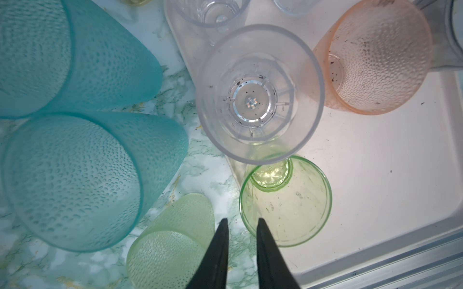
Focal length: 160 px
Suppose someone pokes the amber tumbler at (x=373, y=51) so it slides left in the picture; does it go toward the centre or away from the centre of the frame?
toward the centre
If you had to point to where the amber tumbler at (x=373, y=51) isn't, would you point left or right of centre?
left
